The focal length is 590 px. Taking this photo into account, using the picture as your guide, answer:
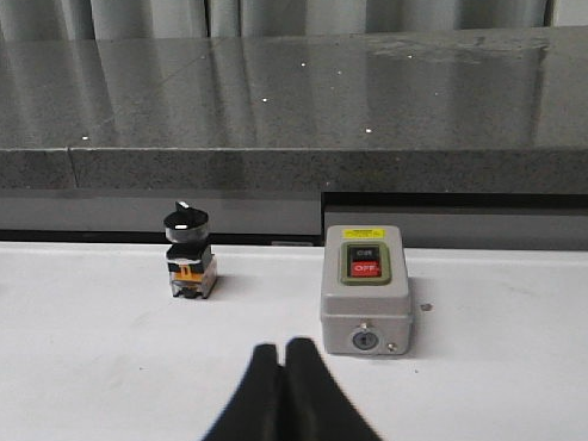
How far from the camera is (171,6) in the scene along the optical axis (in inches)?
42.01

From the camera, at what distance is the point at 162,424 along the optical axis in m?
0.35

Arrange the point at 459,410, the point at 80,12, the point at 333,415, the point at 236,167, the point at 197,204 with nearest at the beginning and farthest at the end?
the point at 333,415
the point at 459,410
the point at 236,167
the point at 197,204
the point at 80,12

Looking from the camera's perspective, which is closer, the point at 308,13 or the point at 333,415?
the point at 333,415

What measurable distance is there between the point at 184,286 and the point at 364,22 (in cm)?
75.7

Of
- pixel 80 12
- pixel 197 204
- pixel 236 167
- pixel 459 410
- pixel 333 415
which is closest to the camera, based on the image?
pixel 333 415

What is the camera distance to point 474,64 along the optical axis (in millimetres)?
765

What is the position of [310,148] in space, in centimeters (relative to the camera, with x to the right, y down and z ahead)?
(1.4, -6.0, 49.1)

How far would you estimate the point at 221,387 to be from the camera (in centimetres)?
37.4

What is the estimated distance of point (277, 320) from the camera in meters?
0.44

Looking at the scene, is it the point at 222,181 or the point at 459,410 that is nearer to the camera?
the point at 459,410

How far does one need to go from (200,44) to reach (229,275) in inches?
23.73

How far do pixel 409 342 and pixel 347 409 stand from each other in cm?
33.3

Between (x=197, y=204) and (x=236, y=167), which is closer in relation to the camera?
(x=236, y=167)

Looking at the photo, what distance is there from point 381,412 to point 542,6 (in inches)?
35.73

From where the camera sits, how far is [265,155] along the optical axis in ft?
1.62

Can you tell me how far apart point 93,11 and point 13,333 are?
822 mm

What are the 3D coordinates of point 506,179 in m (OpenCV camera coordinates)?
(0.170, -0.033, 0.479)

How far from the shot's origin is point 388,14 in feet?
3.58

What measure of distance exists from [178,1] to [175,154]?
2.159ft

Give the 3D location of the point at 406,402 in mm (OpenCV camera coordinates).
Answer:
(67, 109, 356)

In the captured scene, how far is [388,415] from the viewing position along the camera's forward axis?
34.7cm

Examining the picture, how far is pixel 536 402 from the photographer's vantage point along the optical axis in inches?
13.90
